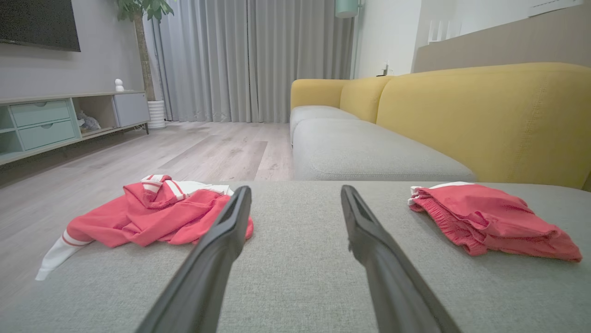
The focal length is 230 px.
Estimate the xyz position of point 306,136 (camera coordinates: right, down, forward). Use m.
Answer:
(0.055, -0.202, 1.135)

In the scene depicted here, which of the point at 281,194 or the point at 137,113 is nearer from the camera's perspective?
the point at 281,194

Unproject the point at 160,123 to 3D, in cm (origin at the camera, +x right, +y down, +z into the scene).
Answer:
(-180.3, -71.4, 299.5)

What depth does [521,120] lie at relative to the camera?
630mm

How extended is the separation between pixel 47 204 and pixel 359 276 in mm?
1619

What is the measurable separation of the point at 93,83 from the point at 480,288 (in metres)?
3.242

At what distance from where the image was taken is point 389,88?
4.971 feet

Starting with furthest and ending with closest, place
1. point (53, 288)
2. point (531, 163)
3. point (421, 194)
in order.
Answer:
point (531, 163) → point (421, 194) → point (53, 288)

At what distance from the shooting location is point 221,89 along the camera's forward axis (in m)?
3.554

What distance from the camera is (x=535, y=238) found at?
0.257 meters

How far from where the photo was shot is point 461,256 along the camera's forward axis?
10.79 inches

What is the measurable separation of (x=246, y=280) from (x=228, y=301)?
2.8 cm

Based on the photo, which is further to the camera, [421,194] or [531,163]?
[531,163]

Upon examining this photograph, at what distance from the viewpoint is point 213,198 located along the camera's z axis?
370mm

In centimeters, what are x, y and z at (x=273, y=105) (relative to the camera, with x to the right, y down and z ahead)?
(-35.5, -115.5, 368.6)

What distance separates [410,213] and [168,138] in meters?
2.725

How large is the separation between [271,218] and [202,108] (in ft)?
12.383

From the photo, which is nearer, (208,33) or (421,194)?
(421,194)

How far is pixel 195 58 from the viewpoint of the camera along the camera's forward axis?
3.385m

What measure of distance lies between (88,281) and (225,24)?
3893mm

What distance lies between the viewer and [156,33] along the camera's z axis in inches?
126.84

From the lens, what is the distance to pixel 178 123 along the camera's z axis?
3449 mm

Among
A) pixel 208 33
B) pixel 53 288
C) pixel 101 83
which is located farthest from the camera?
pixel 208 33
